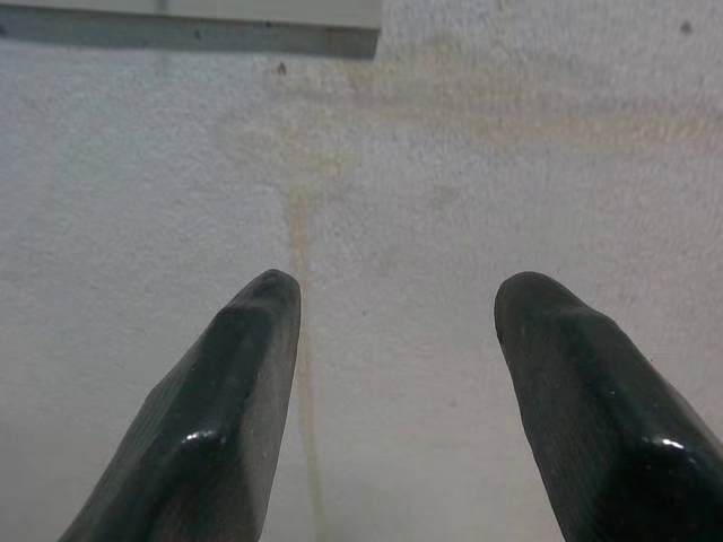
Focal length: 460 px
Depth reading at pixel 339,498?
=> 284 mm
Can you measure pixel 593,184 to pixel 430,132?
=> 65 mm
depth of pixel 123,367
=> 249 mm
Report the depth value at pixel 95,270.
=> 219 mm
